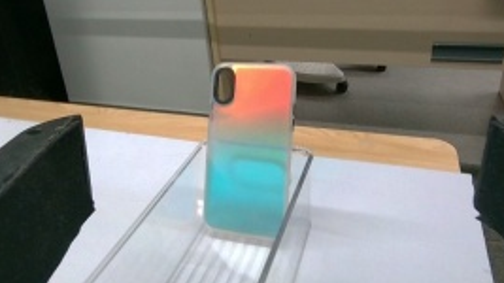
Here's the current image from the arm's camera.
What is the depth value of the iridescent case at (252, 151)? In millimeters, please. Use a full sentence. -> The iridescent case at (252, 151) has a depth from the camera of 343 mm.
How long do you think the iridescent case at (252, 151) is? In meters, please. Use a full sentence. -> Based on the photo, the length of the iridescent case at (252, 151) is estimated at 0.143 m.
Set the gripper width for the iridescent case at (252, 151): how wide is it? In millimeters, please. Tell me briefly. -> The iridescent case at (252, 151) measures 70 mm across.
